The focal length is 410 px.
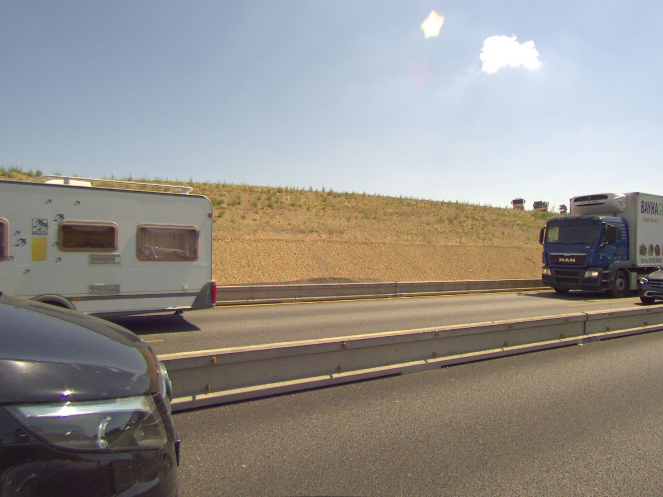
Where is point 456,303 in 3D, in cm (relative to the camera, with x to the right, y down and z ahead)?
(370, 155, 1205)

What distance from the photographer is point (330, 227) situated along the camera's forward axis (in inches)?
1853

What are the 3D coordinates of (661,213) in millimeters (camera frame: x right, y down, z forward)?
(14058, -1424, 17484)

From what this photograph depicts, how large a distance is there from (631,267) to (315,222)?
3783cm

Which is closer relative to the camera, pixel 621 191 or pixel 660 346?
pixel 660 346

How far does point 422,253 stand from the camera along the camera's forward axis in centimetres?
4903

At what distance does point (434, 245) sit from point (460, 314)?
143 ft

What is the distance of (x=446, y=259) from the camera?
163 feet

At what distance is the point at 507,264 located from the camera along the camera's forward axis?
179 ft

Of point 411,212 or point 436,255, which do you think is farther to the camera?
point 411,212

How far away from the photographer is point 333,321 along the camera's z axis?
8.55 m

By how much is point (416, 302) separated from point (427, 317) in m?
2.42

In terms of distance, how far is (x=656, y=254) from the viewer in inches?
679

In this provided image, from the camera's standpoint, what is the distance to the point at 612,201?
16.2 meters

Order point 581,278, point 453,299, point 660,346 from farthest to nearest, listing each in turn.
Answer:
point 581,278 > point 453,299 > point 660,346

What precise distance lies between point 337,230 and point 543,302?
35.7 metres

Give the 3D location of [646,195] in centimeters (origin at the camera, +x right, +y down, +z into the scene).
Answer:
(1285, -206, 1677)

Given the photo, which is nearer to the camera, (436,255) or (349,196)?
(436,255)

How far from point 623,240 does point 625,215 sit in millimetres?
1096

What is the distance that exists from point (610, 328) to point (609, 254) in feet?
31.3

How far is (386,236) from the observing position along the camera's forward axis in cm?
5040

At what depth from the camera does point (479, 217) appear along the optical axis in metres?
75.4

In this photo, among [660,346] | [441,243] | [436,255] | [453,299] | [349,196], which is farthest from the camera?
[349,196]
